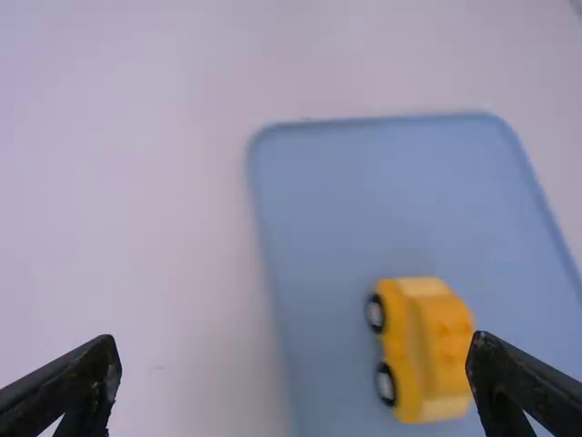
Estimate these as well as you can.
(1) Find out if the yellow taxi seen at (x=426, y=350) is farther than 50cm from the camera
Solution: no
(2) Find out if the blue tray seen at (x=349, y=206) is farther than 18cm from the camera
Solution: yes
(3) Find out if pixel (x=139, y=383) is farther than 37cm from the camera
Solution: no
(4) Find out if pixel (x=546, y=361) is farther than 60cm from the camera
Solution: no
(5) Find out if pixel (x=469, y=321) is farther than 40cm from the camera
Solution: no
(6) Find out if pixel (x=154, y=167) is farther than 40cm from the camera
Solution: no
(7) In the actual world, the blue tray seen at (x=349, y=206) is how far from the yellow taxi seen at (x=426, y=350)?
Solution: 12.8cm
